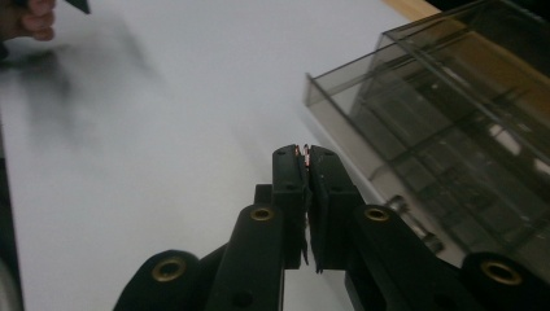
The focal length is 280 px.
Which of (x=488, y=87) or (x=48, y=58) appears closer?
(x=488, y=87)

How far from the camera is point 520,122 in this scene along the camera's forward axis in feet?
0.835

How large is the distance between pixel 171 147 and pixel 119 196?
0.205 ft

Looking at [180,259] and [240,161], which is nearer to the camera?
[180,259]

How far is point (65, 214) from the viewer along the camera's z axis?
23.1 cm

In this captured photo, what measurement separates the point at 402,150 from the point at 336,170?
17.7 centimetres

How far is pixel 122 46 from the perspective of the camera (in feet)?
1.130

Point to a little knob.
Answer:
[397, 206]

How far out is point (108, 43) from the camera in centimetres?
34.6

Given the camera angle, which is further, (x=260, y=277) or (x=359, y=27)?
(x=359, y=27)

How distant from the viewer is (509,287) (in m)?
0.052

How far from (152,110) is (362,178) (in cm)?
22.2

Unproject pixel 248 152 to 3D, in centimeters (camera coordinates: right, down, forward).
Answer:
(-2.5, -0.3, 27.1)

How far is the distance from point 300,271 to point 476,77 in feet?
0.819

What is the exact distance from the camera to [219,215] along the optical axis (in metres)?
0.236

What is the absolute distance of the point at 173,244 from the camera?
0.222 meters

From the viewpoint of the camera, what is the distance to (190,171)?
0.257 meters

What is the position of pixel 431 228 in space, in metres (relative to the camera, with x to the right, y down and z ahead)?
(0.082, 0.038, 0.146)
